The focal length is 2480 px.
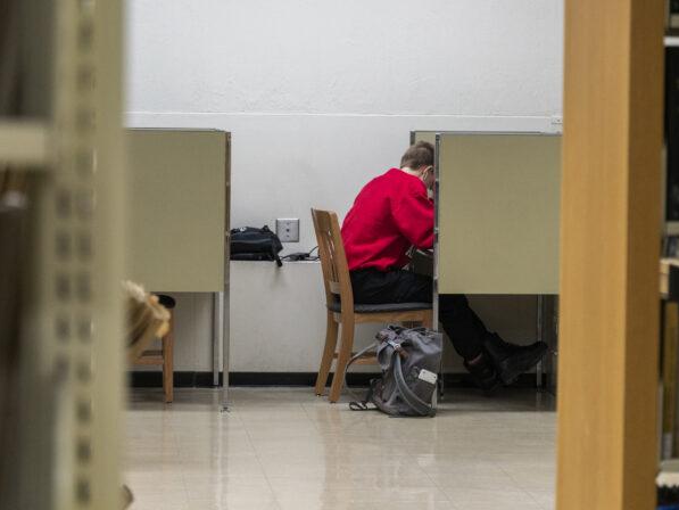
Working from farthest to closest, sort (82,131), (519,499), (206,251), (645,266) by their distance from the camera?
(206,251), (519,499), (645,266), (82,131)

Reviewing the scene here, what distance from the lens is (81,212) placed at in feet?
7.01

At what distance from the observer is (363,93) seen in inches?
501

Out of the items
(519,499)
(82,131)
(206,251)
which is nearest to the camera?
(82,131)

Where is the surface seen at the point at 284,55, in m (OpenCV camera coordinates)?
(-0.28, -1.02, 12.69)

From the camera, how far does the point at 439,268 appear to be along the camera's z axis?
1115 cm

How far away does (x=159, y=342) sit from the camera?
1243 centimetres

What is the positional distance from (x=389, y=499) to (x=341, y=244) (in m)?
3.38

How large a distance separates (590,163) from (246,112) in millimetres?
8173

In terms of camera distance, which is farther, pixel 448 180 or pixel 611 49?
pixel 448 180

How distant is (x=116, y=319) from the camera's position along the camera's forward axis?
219cm

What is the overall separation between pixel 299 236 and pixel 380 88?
88cm

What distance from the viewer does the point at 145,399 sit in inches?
458

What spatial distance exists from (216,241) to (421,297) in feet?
3.53

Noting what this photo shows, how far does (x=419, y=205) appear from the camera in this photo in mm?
11452

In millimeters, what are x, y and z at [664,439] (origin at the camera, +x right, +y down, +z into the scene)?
(547, 311, 4163)

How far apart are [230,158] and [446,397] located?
170cm

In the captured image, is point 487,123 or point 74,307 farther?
point 487,123

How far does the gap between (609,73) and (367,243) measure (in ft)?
24.0

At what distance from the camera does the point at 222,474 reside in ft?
27.6

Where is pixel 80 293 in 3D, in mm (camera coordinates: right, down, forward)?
(-227, 33, 2165)

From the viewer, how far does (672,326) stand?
4116mm
